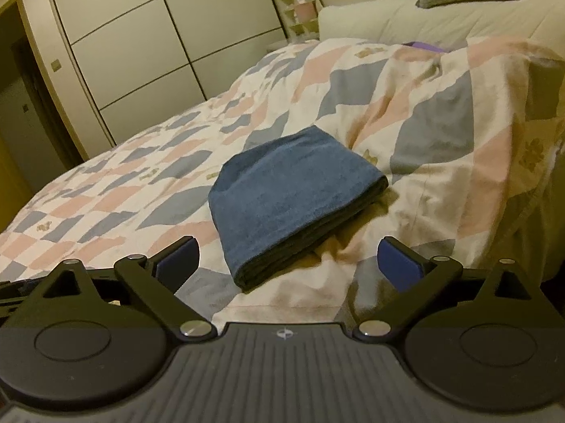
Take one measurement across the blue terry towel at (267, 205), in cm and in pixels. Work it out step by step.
Actual size ~ 23.1 cm
Endpoints: (221, 242), (345, 146)
Size in pixels = sqrt((345 - 221)**2 + (242 - 146)**2) = 157 px
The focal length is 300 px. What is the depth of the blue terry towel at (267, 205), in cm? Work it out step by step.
Depth = focal length * actual size / size in pixels = 300 * 23.1 / 157 = 44.1 cm
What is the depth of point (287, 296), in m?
0.331
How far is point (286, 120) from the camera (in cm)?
71.2
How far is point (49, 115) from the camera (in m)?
2.555
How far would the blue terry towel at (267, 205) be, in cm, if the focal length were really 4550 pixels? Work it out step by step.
Depth = focal length * actual size / size in pixels = 4550 * 23.1 / 157 = 669.5 cm
